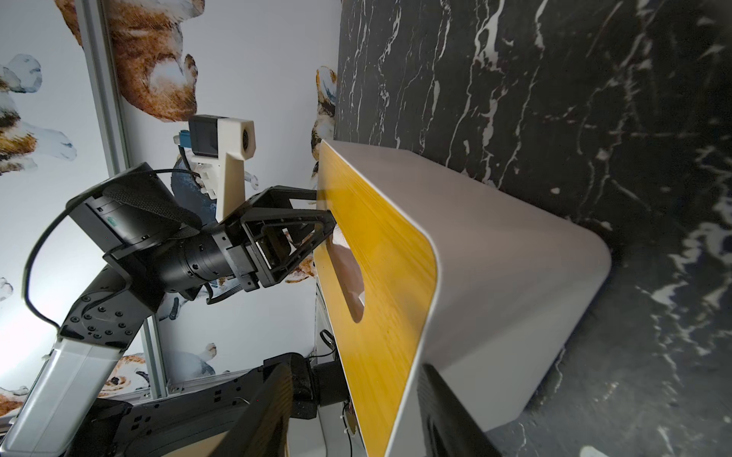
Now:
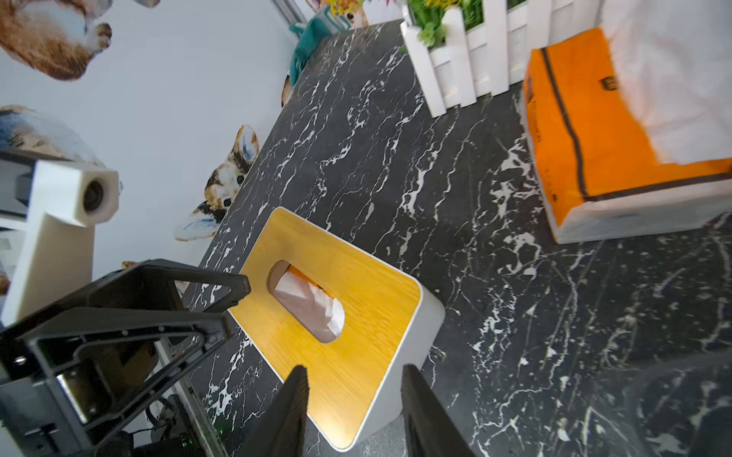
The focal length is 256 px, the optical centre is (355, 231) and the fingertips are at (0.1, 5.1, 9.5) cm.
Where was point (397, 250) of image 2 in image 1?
[479, 141]
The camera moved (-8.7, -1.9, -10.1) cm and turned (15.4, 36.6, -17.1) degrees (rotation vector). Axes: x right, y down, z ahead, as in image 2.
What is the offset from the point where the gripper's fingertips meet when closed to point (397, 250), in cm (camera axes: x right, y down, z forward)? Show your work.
Same point in image 1: (479, 141)
Lens distortion: small
Corrected for the turn = (479, 141) rotated by (-15.4, -36.6, 17.1) degrees = (315, 231)
Shift in x = 315 - 397 = -82 px
Pixels from centre = 315 - 355 = -40 px
Depth = (focal length × move right - pixels from centre × move ahead) / shift = (256 × (-8.7) - (-40) × (-10.1)) / (-82) = (-2227.2 - 404) / (-82) = -2631.2 / (-82) = 32.1 cm
Right of the camera ≈ 5.2 cm
Down from the camera ≈ 2.2 cm
From the fingertips = (right, down, depth) - fingertips = (5.2, 2.2, 32.1) - (0.1, 5.1, 9.5) = (5.1, -2.9, 22.6) cm
Between the fingers? no
